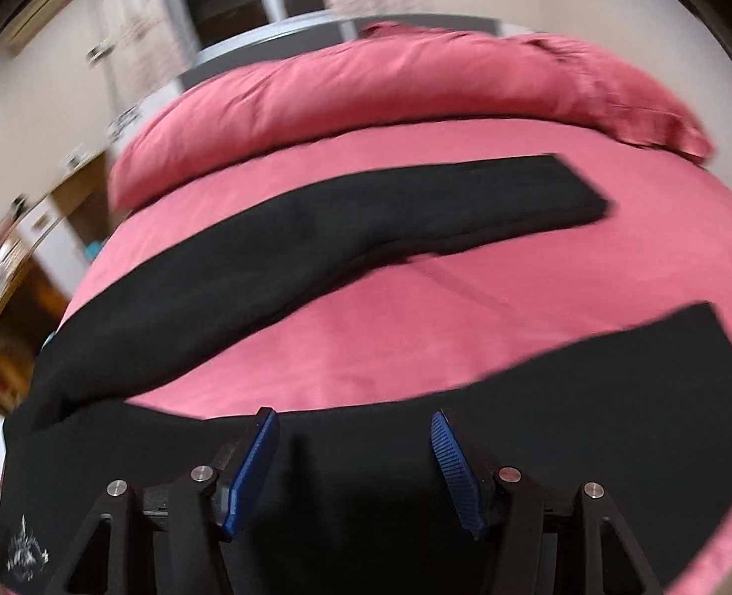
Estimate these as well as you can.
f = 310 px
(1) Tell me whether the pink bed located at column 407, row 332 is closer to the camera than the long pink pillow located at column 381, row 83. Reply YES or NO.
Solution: YES
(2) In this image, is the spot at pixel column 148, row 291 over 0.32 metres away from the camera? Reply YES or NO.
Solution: NO
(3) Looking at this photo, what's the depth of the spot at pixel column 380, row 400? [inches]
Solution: 6.8 inches
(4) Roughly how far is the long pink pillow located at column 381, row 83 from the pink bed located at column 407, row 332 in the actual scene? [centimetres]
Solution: 50.0 centimetres
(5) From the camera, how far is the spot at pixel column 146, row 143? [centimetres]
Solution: 47.4 centimetres
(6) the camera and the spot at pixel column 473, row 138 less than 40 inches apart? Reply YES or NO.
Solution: YES
